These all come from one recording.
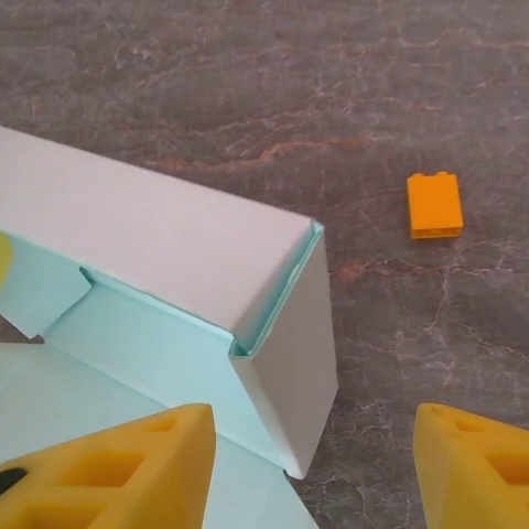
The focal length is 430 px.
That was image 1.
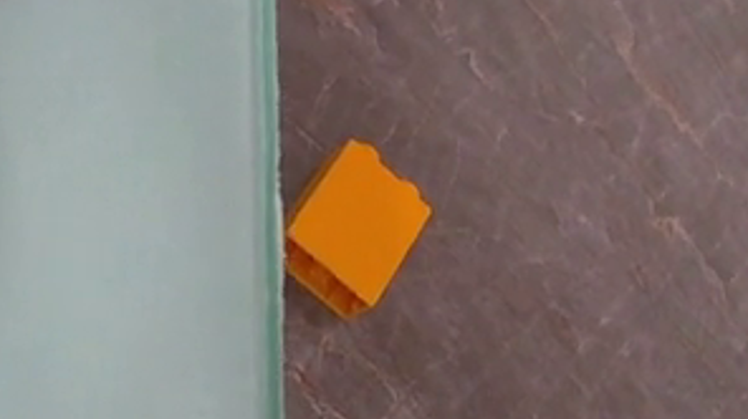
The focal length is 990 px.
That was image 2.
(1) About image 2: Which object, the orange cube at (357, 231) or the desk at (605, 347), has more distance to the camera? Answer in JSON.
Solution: {"value": "desk"}
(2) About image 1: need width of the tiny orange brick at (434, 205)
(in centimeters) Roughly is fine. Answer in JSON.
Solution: {"value_cm": 3}
